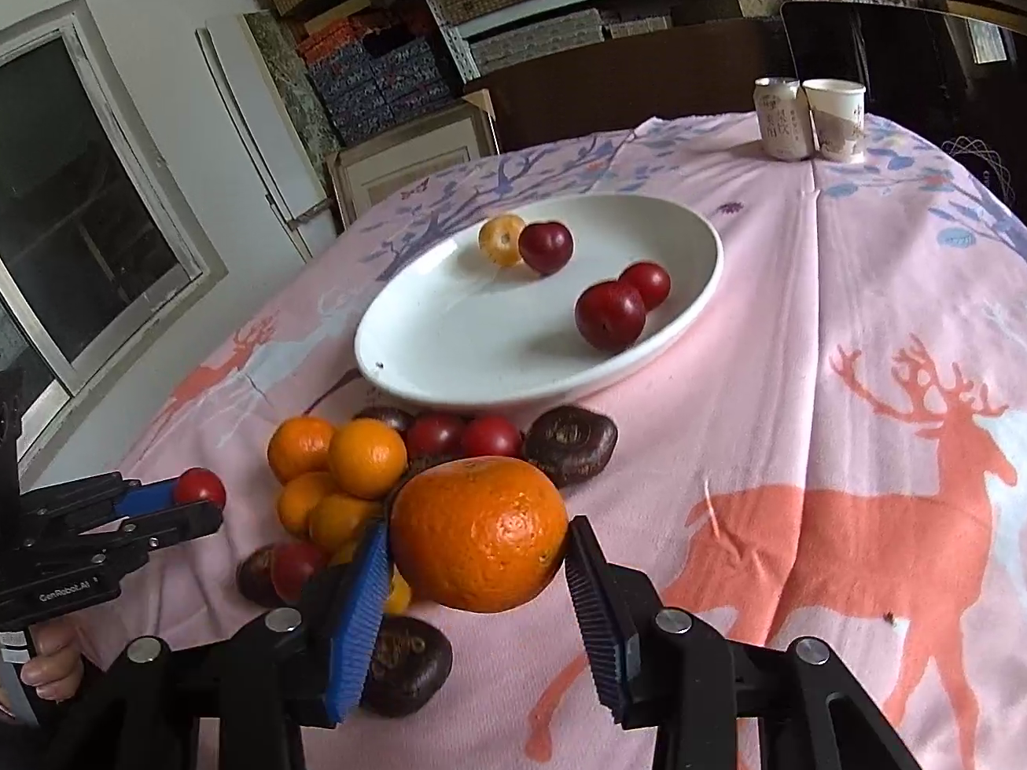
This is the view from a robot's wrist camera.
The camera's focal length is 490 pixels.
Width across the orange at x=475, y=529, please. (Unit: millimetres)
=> roughly 42 millimetres
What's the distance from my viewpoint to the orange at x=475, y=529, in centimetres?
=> Roughly 10.5 centimetres from the viewpoint.
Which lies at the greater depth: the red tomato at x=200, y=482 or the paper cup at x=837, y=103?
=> It would be the paper cup.
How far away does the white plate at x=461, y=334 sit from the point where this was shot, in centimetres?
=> 34.3 centimetres from the camera.
